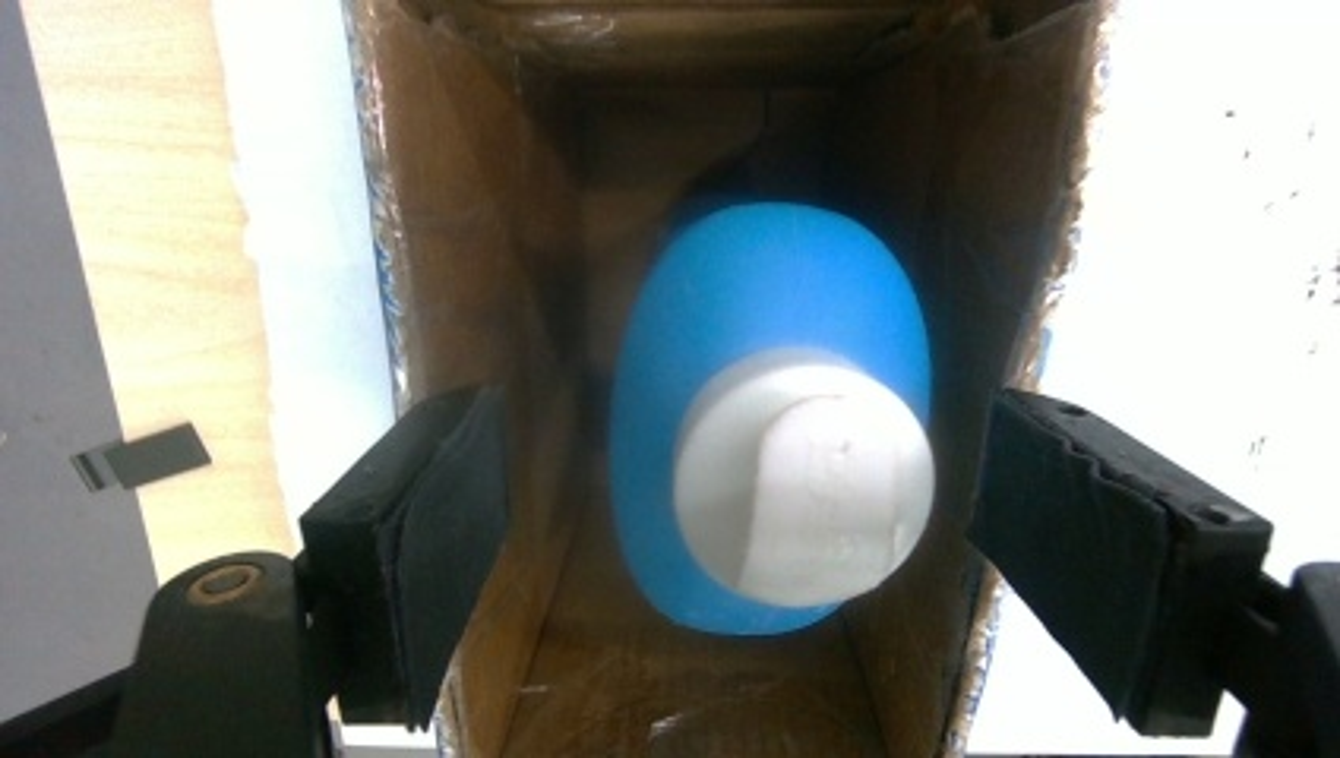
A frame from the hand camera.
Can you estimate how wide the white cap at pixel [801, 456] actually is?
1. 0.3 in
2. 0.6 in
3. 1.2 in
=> 3
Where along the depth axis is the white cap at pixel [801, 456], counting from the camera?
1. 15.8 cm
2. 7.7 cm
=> 2
